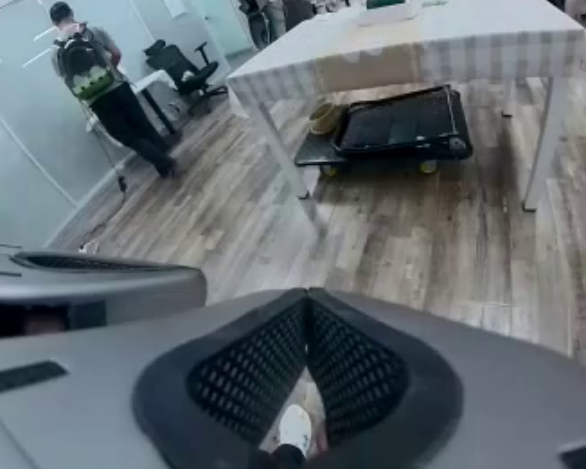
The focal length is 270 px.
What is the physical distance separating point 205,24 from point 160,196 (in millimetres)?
3401

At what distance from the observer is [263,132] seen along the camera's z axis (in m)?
1.185

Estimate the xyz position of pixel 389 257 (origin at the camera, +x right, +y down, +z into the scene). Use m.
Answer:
(0.394, 0.107, 1.110)

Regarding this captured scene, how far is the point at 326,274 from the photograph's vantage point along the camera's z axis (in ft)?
3.898

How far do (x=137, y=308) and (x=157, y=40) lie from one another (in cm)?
437.8

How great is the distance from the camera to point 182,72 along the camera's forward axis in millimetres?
2958

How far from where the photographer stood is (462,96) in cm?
148.0

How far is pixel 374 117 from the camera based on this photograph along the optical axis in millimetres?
1390

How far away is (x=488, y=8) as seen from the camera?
0.553 m

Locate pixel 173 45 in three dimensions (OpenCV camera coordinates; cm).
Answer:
(-171.9, -247.0, 297.3)

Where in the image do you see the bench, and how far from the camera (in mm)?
(410, 51), 601 mm

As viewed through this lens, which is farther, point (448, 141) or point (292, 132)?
point (292, 132)

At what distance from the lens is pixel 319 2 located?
9.093ft

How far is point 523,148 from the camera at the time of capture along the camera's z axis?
1071 millimetres

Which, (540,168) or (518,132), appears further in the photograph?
(518,132)

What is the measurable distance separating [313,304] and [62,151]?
12.126 ft

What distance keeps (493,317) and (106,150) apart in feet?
12.574

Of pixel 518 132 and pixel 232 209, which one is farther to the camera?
pixel 232 209
